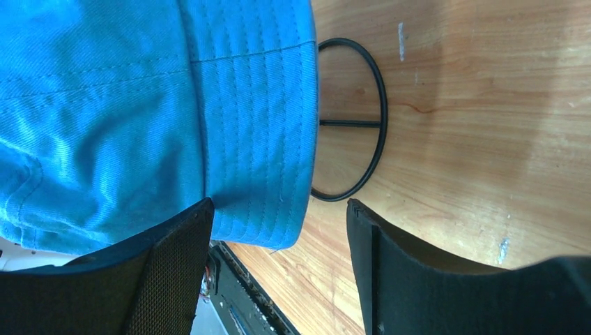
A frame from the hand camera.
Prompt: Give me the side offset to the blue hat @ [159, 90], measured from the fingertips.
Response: Should be 4.5cm left.

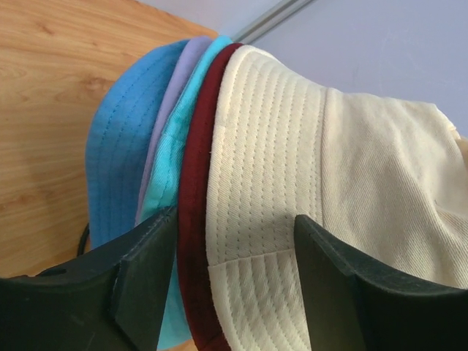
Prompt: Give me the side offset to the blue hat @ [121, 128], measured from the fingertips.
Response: Should be 5.6cm left.

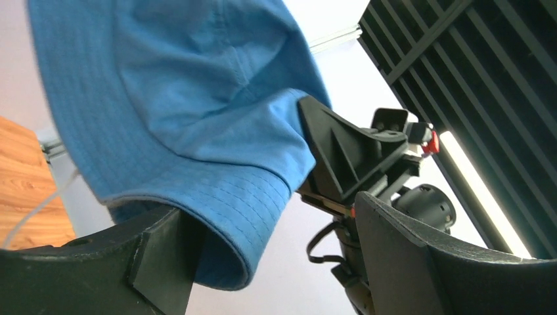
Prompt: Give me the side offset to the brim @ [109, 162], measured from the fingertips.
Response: Should be 9.2cm left.

